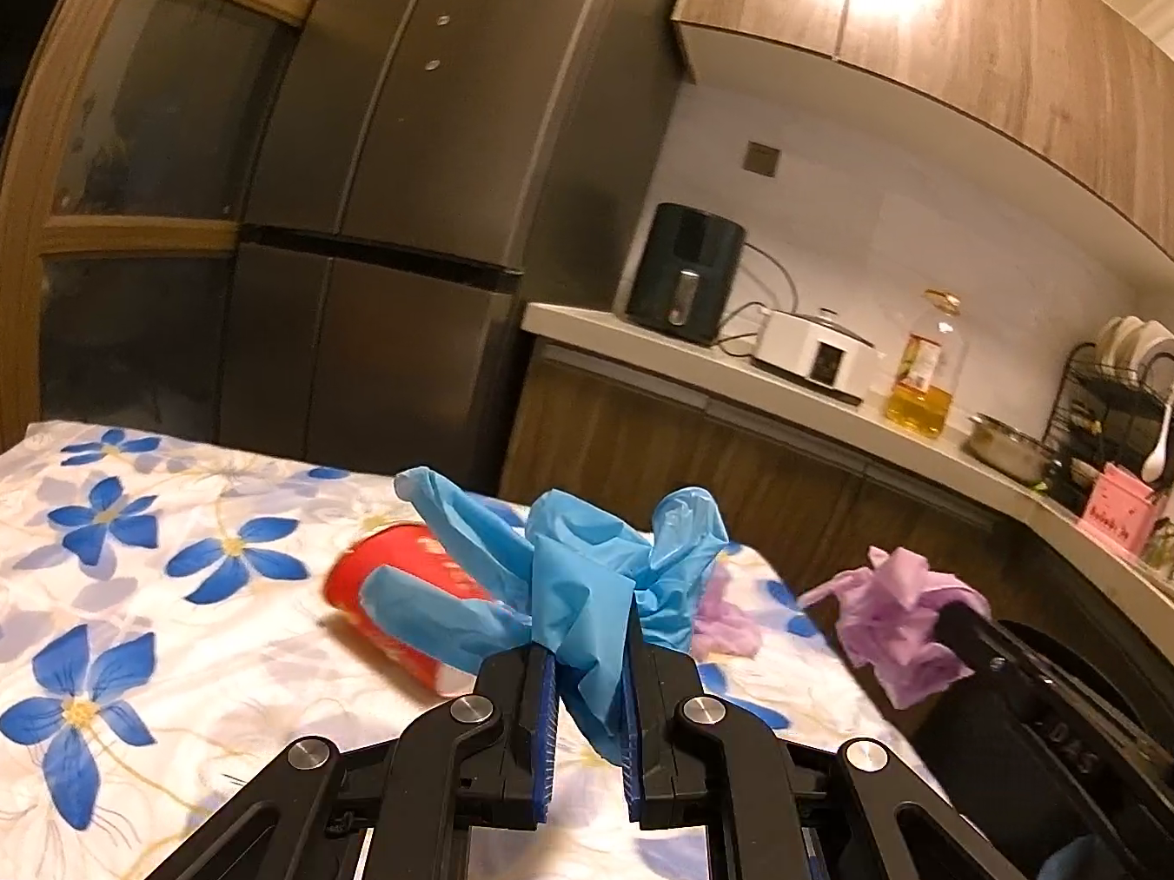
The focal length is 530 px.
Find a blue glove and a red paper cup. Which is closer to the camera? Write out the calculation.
Blue glove: at (567, 579), depth ≈ 10.2 cm
Red paper cup: at (408, 548), depth ≈ 26.0 cm
Depths: 10.2 < 26.0
Closer: blue glove
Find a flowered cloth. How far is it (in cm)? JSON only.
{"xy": [162, 658], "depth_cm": 18.5}
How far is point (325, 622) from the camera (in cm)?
26.1
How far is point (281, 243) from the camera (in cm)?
87.2
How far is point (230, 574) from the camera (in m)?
0.264
